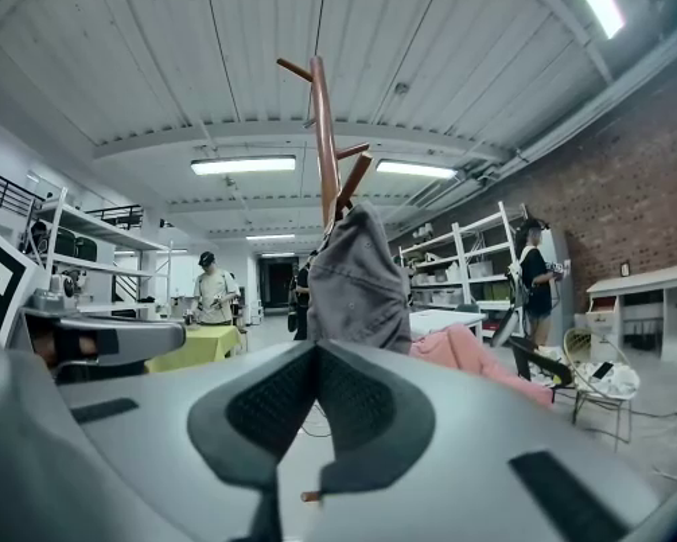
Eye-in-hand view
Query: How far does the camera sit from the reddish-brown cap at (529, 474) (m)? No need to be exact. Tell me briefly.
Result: I don't see the reddish-brown cap anywhere in the frame.
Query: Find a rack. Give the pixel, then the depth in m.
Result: (325, 140), 0.3 meters
